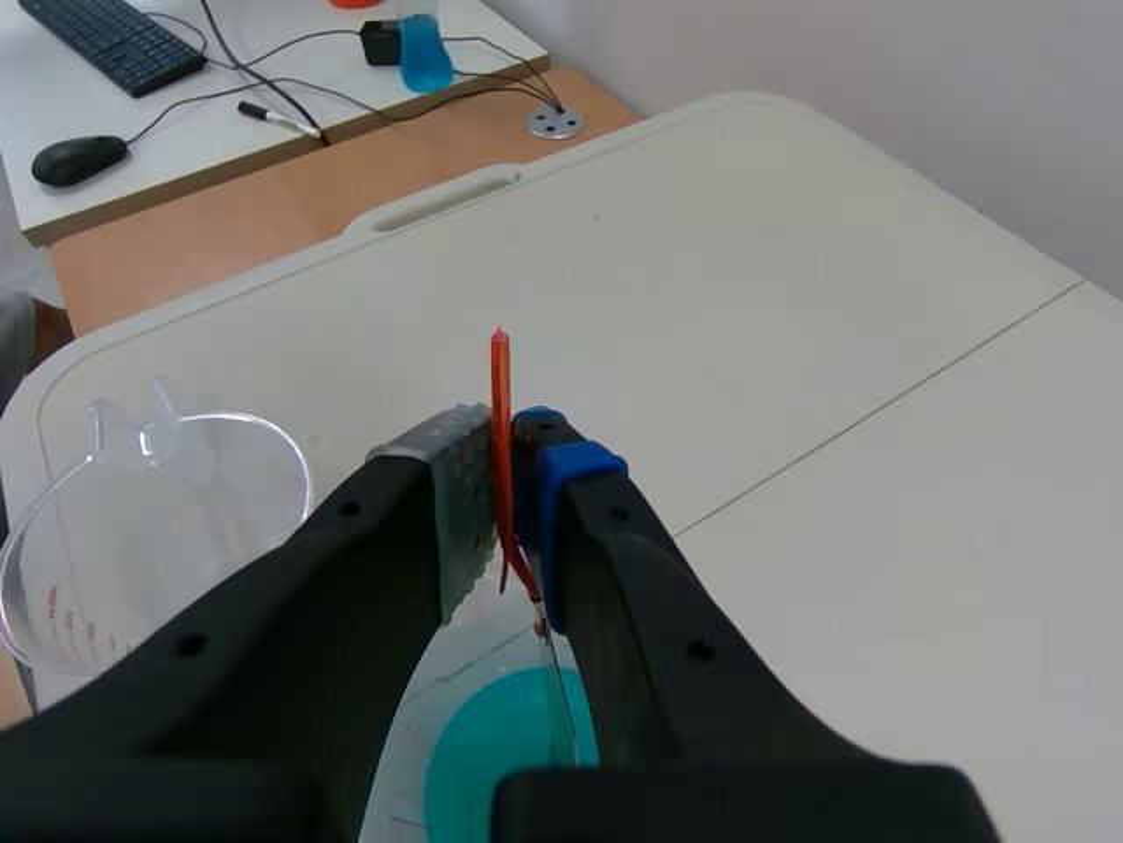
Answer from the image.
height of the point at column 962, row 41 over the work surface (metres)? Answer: It's 0.017m up.
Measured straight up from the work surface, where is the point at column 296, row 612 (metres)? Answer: It's 0.208m up.
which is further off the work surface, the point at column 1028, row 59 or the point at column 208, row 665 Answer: It's the point at column 208, row 665.
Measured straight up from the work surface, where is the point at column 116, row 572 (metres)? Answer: Its height is 0.000m.
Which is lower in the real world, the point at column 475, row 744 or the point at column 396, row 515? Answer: The point at column 475, row 744 is lower.
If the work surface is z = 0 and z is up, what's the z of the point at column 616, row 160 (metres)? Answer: Its height is 0.000m.
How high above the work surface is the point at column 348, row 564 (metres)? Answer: Its height is 0.202m.
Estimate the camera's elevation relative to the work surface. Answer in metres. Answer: It's 0.278m up.
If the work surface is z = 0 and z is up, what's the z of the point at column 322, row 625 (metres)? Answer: It's 0.202m up.
